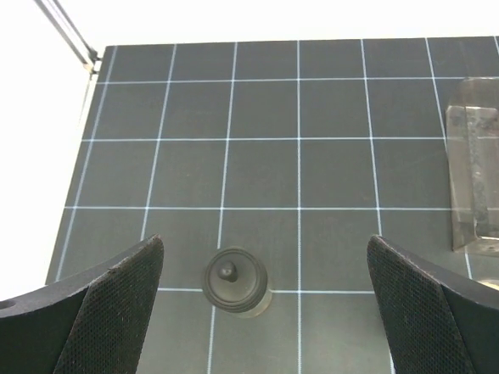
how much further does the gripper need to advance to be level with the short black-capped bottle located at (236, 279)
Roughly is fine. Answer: Estimated 0.06 meters.
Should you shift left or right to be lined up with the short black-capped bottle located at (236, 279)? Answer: Pretty sure it's left.
